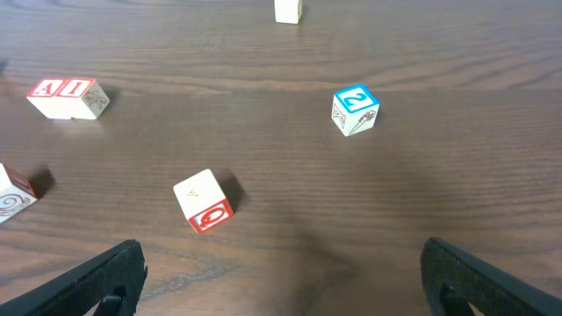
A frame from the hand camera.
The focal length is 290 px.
[request] gripper to the swirl drawing at (14,203): go left or go right?
[reply] left
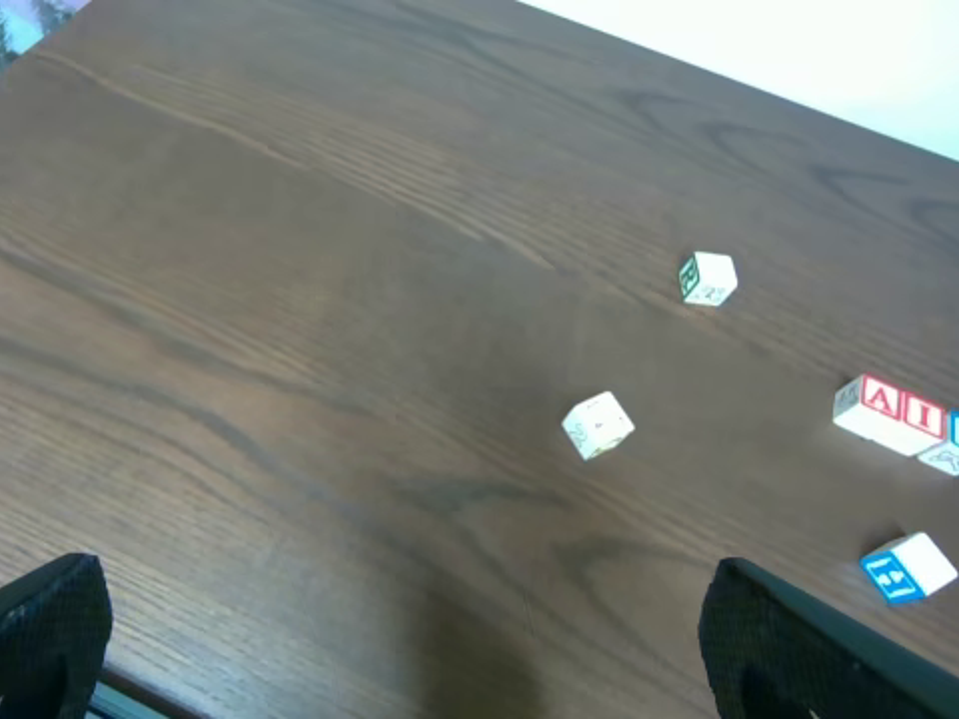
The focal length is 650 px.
[request] gripper to the white cube at (598,426): go left or go right?
[reply] right
